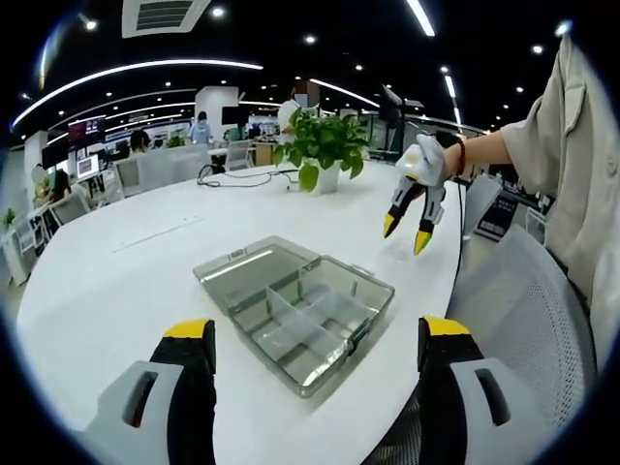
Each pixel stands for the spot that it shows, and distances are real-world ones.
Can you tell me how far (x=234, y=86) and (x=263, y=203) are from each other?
19.128 ft

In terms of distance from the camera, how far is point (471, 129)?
3.992 meters

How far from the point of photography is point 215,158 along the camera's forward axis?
275.8 cm

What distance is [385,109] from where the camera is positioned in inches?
68.51

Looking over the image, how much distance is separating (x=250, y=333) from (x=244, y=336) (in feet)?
0.160

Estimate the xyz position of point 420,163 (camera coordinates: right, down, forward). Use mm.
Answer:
(161, -103, 268)

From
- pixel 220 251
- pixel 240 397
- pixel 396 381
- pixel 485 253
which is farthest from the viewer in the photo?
pixel 485 253

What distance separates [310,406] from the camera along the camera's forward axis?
139 mm

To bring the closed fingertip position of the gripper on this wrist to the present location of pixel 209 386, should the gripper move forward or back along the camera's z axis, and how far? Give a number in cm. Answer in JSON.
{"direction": "back", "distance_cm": 5.7}

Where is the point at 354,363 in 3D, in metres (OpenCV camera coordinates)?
(0.043, 0.144, 0.185)

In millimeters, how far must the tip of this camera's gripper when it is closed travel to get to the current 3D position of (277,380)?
111

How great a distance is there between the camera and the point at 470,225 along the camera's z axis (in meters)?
1.051

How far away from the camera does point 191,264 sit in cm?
31.8

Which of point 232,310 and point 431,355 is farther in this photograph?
point 232,310

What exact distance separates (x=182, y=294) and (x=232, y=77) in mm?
5912

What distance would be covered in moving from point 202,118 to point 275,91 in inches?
115.43

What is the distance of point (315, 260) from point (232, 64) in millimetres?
4782

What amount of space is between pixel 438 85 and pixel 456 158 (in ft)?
16.940

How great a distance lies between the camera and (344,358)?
16.7cm

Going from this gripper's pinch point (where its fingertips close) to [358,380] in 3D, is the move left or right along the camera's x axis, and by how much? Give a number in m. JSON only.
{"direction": "right", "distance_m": 0.042}

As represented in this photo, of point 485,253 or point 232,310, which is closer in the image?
point 232,310

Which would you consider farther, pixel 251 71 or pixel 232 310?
pixel 251 71

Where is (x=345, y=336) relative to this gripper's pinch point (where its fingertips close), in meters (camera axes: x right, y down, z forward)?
(0.033, 0.066, 0.102)

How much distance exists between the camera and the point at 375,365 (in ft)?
0.593

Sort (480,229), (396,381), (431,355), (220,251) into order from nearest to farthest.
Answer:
(431,355)
(396,381)
(220,251)
(480,229)

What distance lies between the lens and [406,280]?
316 mm

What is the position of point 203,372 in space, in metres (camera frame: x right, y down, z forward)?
(-0.046, 0.059, 0.061)
